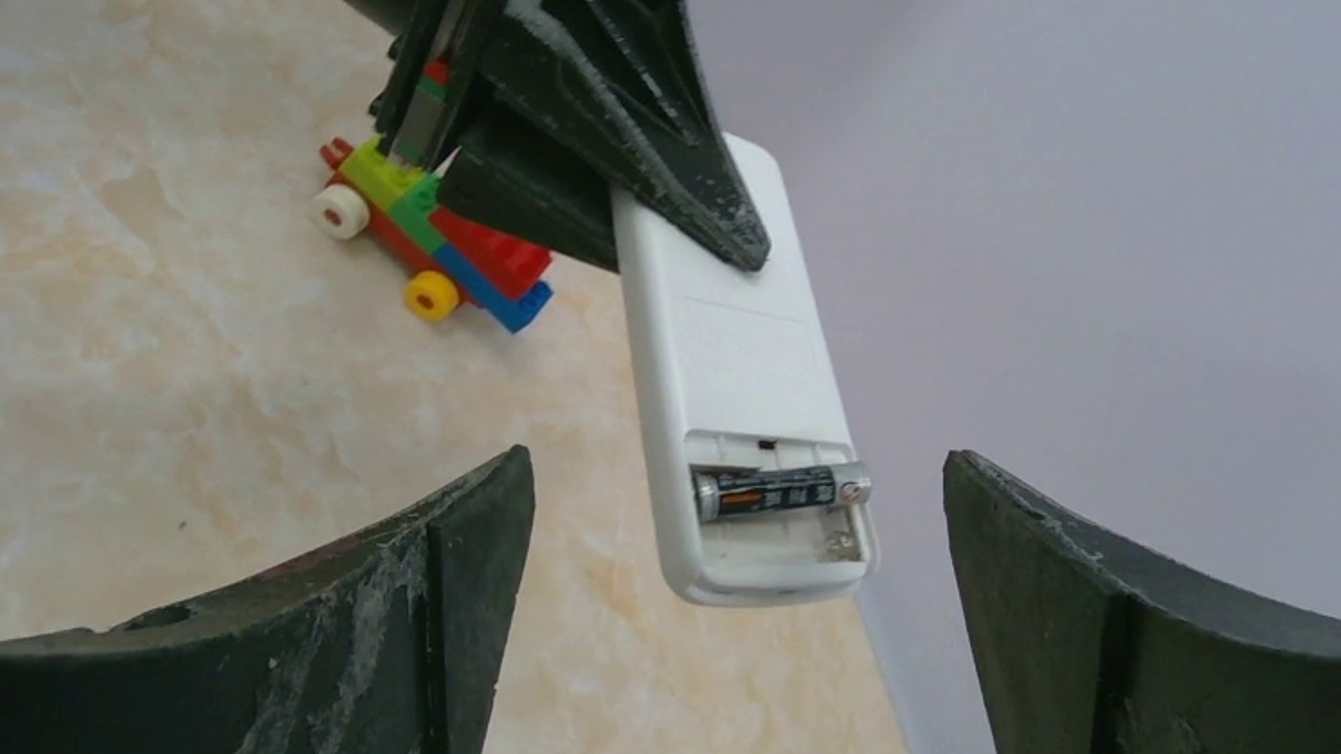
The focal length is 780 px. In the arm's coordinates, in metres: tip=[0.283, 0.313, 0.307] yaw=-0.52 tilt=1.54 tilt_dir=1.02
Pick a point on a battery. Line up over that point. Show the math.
Battery: at (749, 492)
Spot straight below the gripper: (679, 500)
Offset right in the image ≈ 0.014 m
Offset up in the image ≈ 0.006 m
Image right, in the arm's axes = (cos(yaw), sin(yaw)) = (cos(-0.52), sin(-0.52)) = (0.868, -0.497)
Image up, in the arm's axes = (-sin(yaw), cos(yaw)) = (0.497, 0.868)
Move = offset right × image right + offset up × image up = 0.014 × (0.868, -0.497) + 0.006 × (0.497, 0.868) = (0.015, -0.002) m
New position = tip + move = (0.283, 0.313) + (0.015, -0.002) = (0.298, 0.311) m
Length of the move = √(0.015² + (-0.002)²) = 0.015 m
Already lined up (within 0.02 m)? 0.015 < 0.02, so yes
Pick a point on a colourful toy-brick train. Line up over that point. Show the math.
Colourful toy-brick train: at (468, 263)
Spot straight below the gripper: (679, 500)
Offset right in the image ≈ 0.031 m (measured parallel to the ground, though from here the point appears left of the landing spot)
Offset up in the image ≈ 0.236 m
Image right, in the arm's axes = (cos(yaw), sin(yaw)) = (cos(-0.52), sin(-0.52)) = (0.868, -0.497)
Image up, in the arm's axes = (-sin(yaw), cos(yaw)) = (0.497, 0.868)
Move = offset right × image right + offset up × image up = 0.031 × (0.868, -0.497) + 0.236 × (0.497, 0.868) = (0.144, 0.189) m
New position = tip + move = (0.283, 0.313) + (0.144, 0.189) = (0.427, 0.502) m
Length of the move = √(0.144² + 0.189²) = 0.238 m
Already lined up (within 0.02 m)? 0.238 ≥ 0.02, so no
